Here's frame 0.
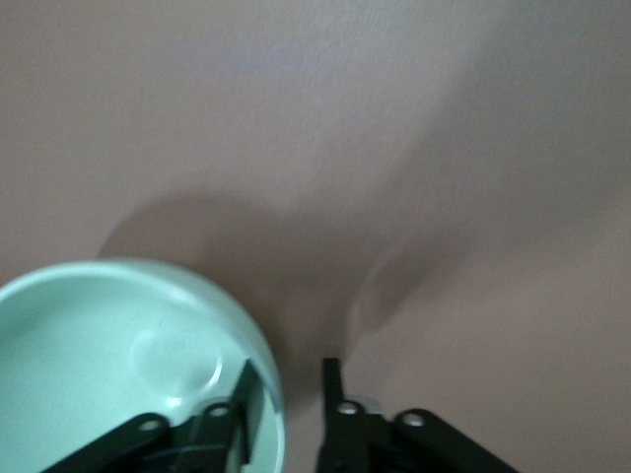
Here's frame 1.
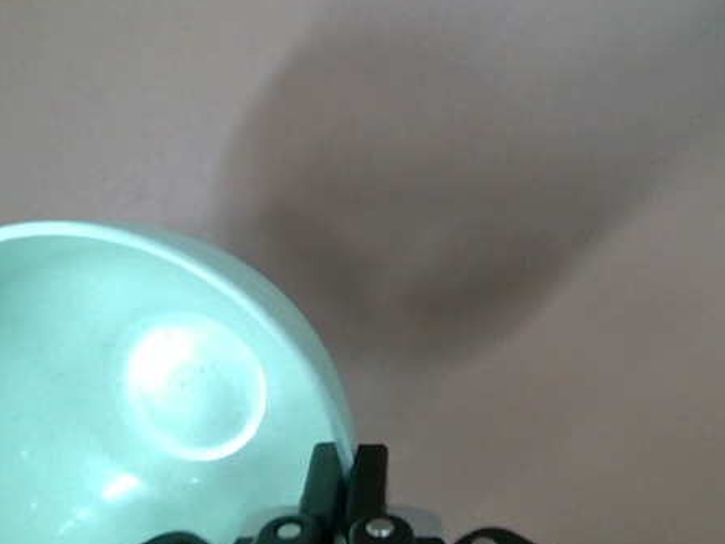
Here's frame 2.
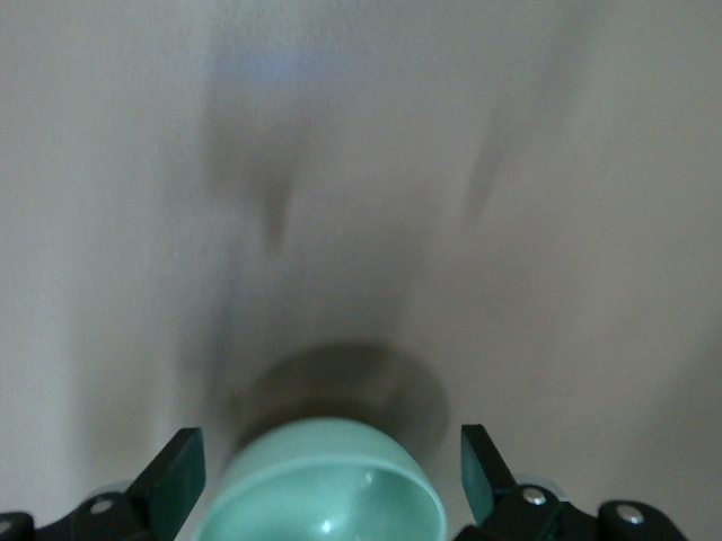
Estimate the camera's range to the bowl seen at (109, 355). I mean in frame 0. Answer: 18.3 centimetres
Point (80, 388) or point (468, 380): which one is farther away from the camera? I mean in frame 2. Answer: Point (468, 380)
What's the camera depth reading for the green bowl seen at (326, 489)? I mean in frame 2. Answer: 25.8 centimetres
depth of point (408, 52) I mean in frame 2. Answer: 18.3 centimetres
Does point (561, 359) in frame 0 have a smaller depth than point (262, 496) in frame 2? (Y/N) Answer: Y
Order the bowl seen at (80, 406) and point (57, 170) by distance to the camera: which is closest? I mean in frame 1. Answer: The bowl seen at (80, 406)
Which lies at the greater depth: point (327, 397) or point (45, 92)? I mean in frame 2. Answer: Point (327, 397)
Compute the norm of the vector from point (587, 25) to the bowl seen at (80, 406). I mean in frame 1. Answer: 21.4 centimetres
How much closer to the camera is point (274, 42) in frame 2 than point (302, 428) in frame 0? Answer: 3.2 centimetres
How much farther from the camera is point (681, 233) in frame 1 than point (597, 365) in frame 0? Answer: 4.4 centimetres
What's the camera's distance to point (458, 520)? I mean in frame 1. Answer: 29.2 centimetres
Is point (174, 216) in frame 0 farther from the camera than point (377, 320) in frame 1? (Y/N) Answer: N
